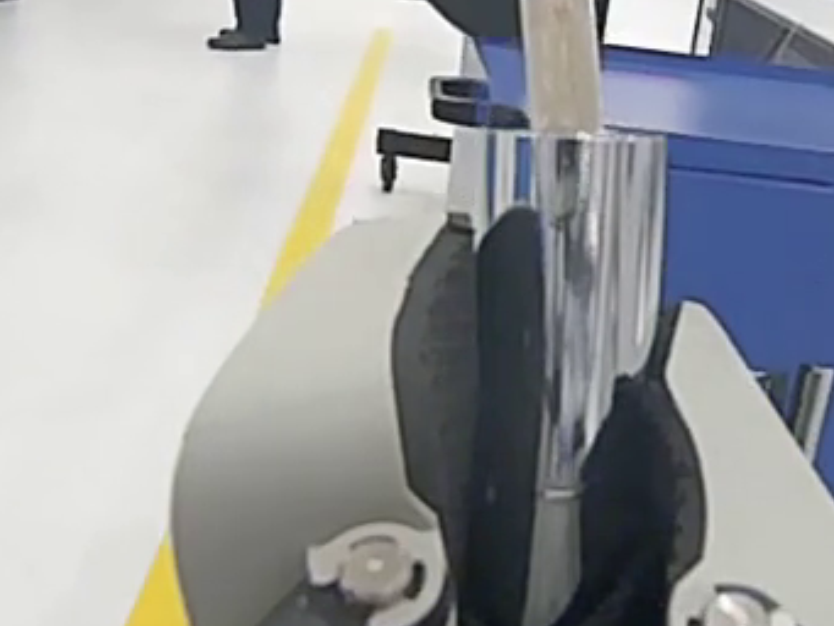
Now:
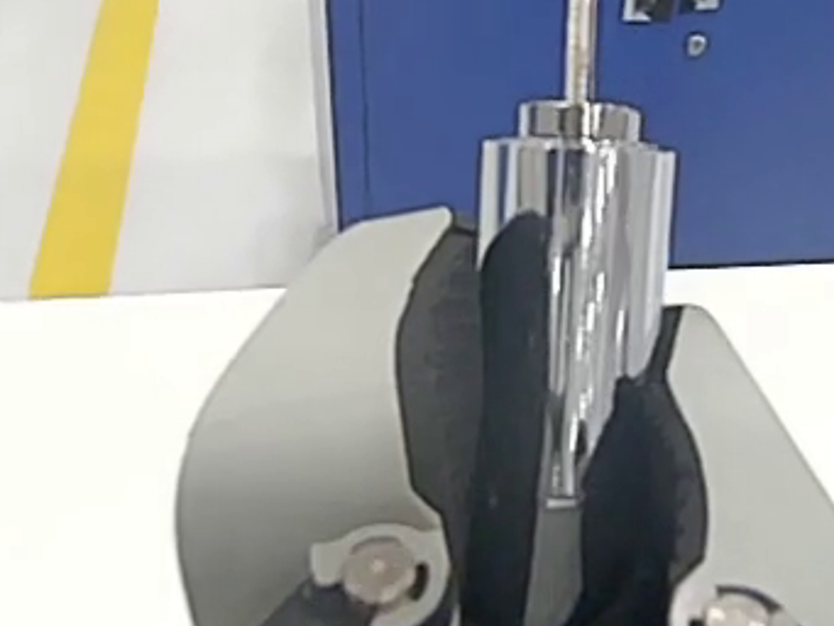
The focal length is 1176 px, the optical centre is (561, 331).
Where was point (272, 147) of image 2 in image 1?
hidden
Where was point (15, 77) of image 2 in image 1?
[136, 442]
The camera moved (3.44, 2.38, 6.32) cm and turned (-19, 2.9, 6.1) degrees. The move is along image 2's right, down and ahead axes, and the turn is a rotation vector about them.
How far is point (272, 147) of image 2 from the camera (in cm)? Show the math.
Same point in image 1: hidden, so can't triangulate
Depth ≈ 170.6 cm
